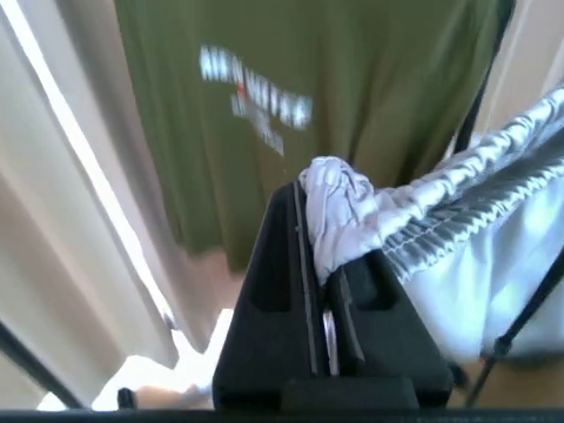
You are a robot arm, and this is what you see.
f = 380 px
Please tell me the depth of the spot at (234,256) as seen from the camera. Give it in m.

It's about 0.606m away.

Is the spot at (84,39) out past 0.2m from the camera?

Yes

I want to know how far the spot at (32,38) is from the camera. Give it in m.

About 0.410m from the camera.

